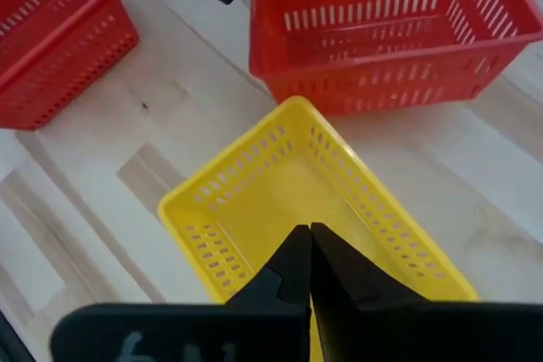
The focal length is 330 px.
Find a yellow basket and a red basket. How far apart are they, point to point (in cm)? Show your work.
Yellow basket: at (288, 179), depth ≈ 24.7 cm
Red basket: at (310, 54), depth ≈ 26.0 cm
Difference in the image plane ≈ 10.0 cm
Depth difference = 26.0 − 24.7 = 1.3 cm
Total distance = √(difference in the image plane² + depth difference²) = √(10.0² + 1.3²) = 10.1 cm
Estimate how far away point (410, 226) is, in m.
0.17
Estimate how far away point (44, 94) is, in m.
0.25
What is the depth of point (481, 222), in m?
0.22
